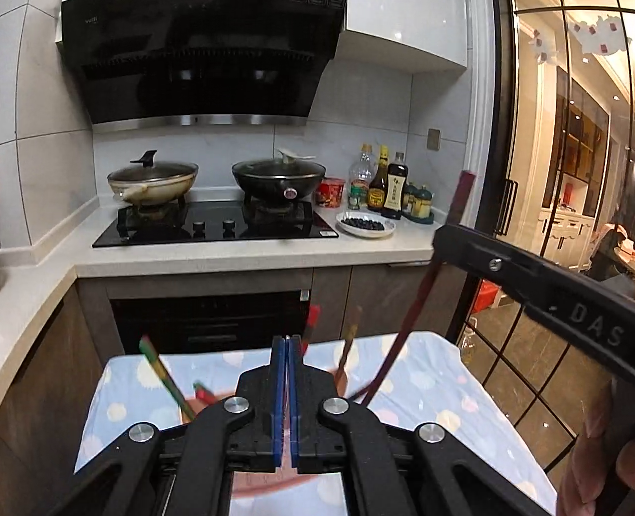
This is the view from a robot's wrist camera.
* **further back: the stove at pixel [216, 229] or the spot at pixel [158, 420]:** The stove at pixel [216, 229]
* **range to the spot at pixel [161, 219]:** 92.5 cm
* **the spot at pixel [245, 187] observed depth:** 97.9 cm
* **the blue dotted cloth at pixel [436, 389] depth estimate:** 49.8 cm
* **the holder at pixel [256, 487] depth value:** 29.1 cm
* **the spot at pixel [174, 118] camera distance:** 101.9 cm
